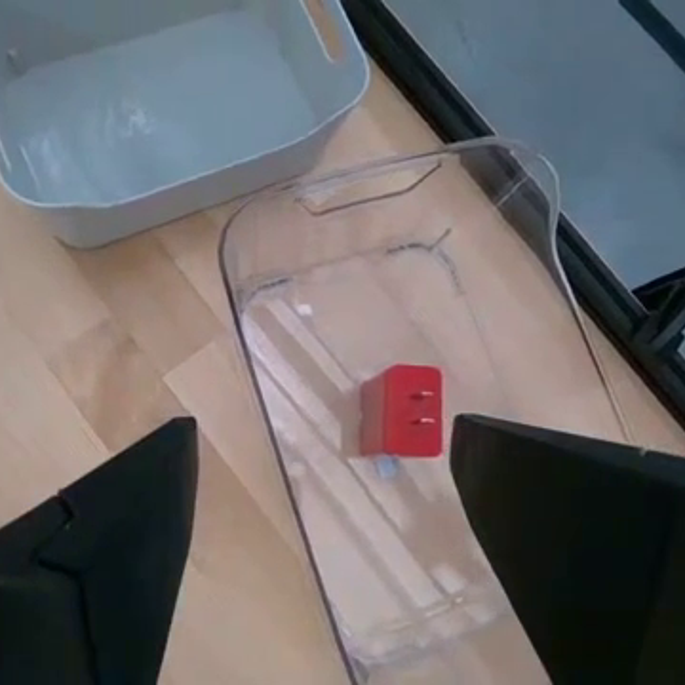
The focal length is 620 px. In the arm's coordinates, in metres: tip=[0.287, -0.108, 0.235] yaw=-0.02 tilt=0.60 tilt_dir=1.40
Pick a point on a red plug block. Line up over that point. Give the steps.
Red plug block: at (402, 392)
Spot straight below the gripper: (249, 475)
Gap right in the picture ≈ 0.073 m
Gap up in the picture ≈ 0.040 m
Picture right, in the arm's axes = (cos(yaw), sin(yaw)) = (cos(-0.02), sin(-0.02)) = (1.000, -0.020)
Picture up, in the arm's axes = (-sin(yaw), cos(yaw)) = (0.020, 1.000)
Move = gap right * picture right + gap up * picture up = 0.073 * (1.000, -0.020) + 0.040 * (0.020, 1.000) = (0.074, 0.039) m
New position = tip + move = (0.287, -0.108) + (0.074, 0.039) = (0.361, -0.069) m
Distance to move = sqrt(0.074^2 + 0.039^2) = 0.084 m
Lined up to begin with (within 0.02 m)? 0.084 >= 0.02, so no
